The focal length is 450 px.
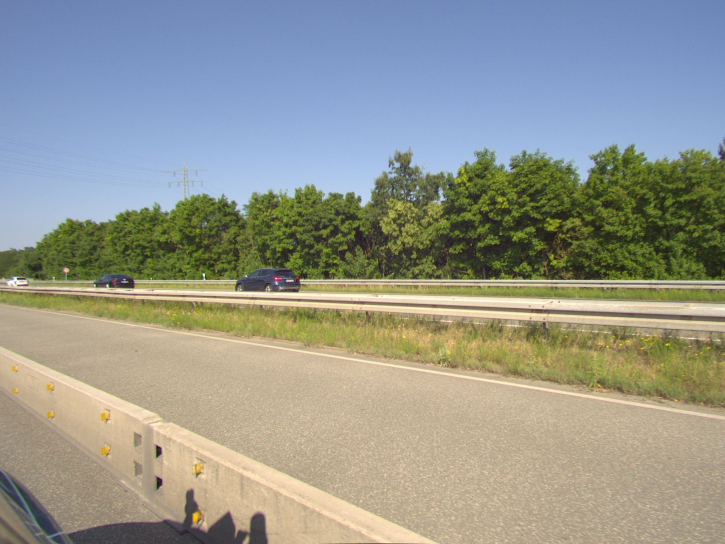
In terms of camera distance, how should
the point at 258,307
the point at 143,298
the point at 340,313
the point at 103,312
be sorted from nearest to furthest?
the point at 340,313 → the point at 258,307 → the point at 103,312 → the point at 143,298

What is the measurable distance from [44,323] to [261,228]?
28.2 metres

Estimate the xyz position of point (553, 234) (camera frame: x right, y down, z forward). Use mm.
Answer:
(12130, -2311, 28381)

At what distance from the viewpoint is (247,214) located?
167ft

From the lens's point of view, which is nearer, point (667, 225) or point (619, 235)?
point (667, 225)

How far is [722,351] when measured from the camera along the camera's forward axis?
5.66 meters

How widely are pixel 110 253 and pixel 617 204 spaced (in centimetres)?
6300

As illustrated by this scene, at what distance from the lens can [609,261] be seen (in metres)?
23.2

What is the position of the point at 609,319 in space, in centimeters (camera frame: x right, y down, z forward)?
(356, 66, 640)

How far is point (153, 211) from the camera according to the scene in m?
56.7

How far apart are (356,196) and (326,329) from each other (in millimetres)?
29324

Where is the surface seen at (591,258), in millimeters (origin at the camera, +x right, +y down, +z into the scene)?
(12078, -677, 23436)

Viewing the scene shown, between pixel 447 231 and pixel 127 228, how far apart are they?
46204 millimetres

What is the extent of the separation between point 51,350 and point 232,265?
130 feet

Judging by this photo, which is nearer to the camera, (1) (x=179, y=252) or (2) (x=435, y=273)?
(2) (x=435, y=273)

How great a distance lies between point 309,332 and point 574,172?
21.8 meters

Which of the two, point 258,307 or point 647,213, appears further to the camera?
point 647,213

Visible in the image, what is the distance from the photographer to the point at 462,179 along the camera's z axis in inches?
1072

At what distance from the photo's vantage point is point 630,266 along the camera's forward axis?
2234 centimetres

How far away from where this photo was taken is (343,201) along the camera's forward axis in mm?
37262

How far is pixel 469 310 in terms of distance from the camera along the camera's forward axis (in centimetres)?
792

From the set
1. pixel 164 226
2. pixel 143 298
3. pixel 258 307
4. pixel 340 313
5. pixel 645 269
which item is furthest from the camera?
pixel 164 226

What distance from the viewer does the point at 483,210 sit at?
2772cm
